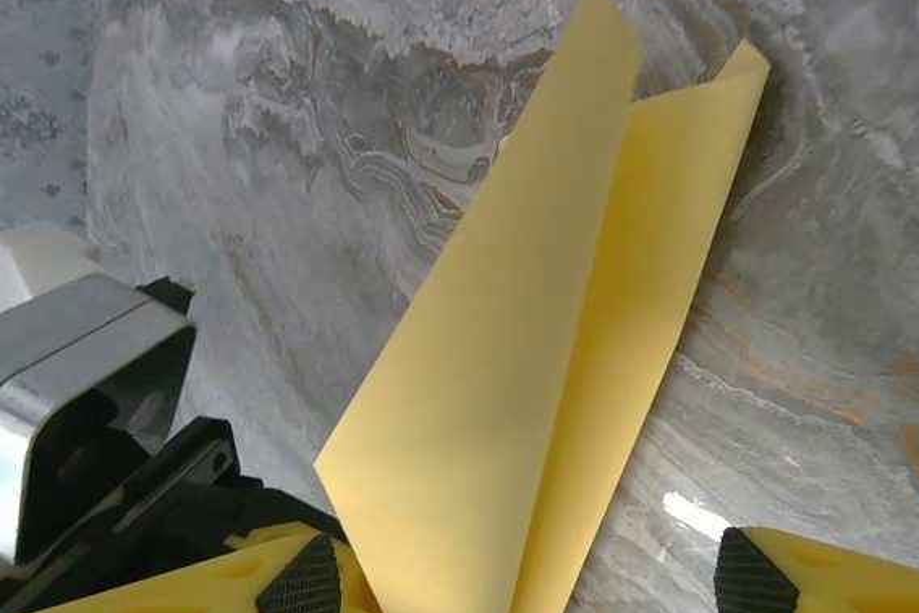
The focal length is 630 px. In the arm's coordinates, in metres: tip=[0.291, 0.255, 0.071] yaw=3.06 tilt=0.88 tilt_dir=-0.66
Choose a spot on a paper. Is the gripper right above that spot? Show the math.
Paper: pixel (550, 371)
Going straight down, the gripper lands at: (718, 486)
Error right in the image: about -0.013 m
Error up in the image: about 0.026 m
Image right, in the arm's axes = (cos(yaw), sin(yaw)) = (cos(3.06), sin(3.06)) = (-0.997, 0.082)
Image up, in the arm's axes = (-sin(yaw), cos(yaw)) = (-0.082, -0.997)
Move = error right * image right + error up * image up = -0.013 * (-0.997, 0.082) + 0.026 * (-0.082, -0.997) = (0.011, -0.027) m
New position = tip + move = (0.291, 0.255) + (0.011, -0.027) = (0.302, 0.228) m
Distance to move = sqrt(0.011^2 + (-0.027)^2) = 0.029 m
Lined up (within 0.02 m)? 0.029 >= 0.02, so no
